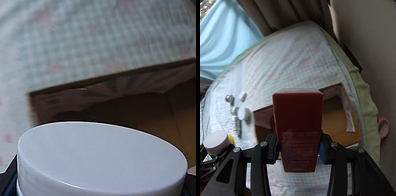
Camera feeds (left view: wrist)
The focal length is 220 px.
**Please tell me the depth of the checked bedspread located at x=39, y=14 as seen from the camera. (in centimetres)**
Approximately 38.5 cm

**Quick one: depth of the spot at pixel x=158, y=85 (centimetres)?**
Approximately 34.5 cm

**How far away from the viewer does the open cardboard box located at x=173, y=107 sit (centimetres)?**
Approximately 37.3 cm

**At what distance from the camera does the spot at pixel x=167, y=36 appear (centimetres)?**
Approximately 41.8 cm

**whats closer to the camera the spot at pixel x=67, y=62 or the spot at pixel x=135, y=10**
The spot at pixel x=67, y=62

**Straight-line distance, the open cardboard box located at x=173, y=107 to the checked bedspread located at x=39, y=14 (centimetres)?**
Approximately 29.7 cm

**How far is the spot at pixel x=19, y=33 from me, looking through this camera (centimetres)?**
Approximately 36.8 cm

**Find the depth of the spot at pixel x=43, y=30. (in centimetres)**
Approximately 37.7 cm

